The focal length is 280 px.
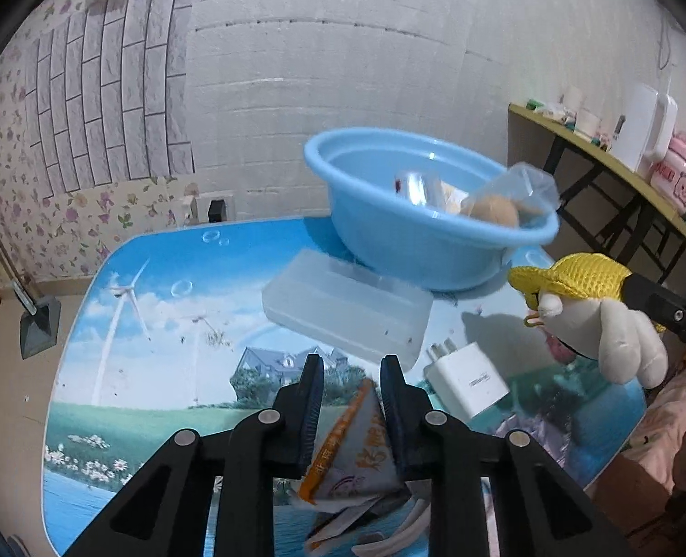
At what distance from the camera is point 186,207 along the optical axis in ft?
2.222

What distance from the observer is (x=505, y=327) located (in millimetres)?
225

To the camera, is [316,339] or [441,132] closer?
[316,339]

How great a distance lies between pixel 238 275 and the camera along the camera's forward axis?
0.791 feet

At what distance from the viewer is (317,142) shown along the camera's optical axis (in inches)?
9.76

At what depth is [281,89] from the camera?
558mm

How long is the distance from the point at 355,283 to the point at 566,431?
0.695ft

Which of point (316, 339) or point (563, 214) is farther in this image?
point (563, 214)

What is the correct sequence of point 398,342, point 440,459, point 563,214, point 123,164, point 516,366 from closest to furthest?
1. point 440,459
2. point 398,342
3. point 516,366
4. point 123,164
5. point 563,214

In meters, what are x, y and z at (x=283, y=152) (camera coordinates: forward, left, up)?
(0.677, 0.157, 0.333)

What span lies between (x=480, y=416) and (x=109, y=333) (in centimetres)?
29.8

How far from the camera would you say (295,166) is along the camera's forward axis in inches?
28.09

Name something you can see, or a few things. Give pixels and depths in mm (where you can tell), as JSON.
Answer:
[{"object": "glossy white charger plug", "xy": [467, 382], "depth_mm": 153}, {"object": "triangular snack packet", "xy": [358, 447]}, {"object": "blue basin", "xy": [421, 231]}, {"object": "frosted translucent plastic box", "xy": [348, 314], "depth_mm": 181}, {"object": "printed tabletop", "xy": [142, 350], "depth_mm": 170}]

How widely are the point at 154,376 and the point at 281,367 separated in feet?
0.313

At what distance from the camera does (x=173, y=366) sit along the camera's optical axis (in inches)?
6.55

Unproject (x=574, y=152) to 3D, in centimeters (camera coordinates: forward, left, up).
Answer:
(59.1, -71.8, 40.7)

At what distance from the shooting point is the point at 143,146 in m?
0.563

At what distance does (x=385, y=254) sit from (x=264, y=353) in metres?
0.119
